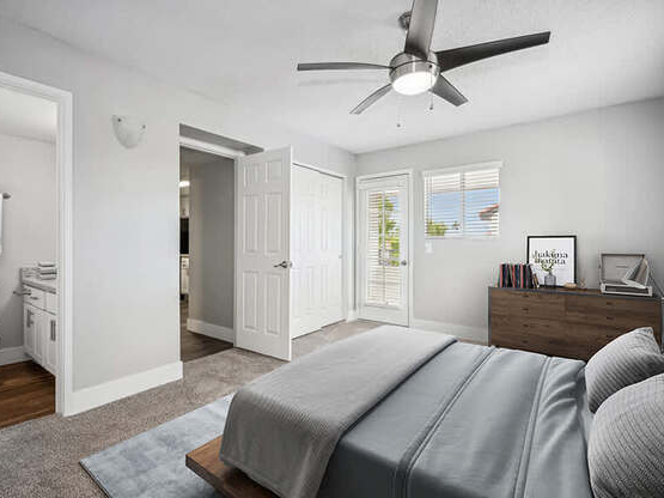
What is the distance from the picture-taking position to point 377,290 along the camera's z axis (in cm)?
516

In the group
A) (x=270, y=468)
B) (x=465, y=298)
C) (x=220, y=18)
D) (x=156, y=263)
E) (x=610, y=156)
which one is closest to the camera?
(x=270, y=468)

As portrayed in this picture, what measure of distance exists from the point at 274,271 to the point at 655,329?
345cm

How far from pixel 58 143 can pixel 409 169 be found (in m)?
3.85

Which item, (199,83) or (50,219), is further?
(50,219)

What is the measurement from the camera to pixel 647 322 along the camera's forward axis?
2.90 m

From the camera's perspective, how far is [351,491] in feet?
3.83

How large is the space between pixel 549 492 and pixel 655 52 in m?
3.17

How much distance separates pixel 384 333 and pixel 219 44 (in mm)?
2363

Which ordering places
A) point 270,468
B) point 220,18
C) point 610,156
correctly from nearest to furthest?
point 270,468 < point 220,18 < point 610,156

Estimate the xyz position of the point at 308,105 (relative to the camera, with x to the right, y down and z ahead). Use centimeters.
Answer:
(-24, -147, 350)

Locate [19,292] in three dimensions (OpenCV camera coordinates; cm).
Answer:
(-331, 46, 366)

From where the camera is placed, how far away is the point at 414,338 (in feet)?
7.44

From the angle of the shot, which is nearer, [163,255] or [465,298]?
[163,255]

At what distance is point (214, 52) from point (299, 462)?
269 cm

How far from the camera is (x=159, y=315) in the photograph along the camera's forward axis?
297cm

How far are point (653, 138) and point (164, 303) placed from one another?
4.85m

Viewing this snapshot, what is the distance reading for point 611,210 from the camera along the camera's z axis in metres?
3.49

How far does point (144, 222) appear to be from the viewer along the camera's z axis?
9.40ft

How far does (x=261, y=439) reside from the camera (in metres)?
1.41

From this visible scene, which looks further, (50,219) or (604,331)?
(50,219)

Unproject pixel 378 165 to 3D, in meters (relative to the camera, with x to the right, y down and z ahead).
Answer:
(0.70, -1.25, 5.10)

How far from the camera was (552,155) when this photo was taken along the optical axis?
3.79 metres
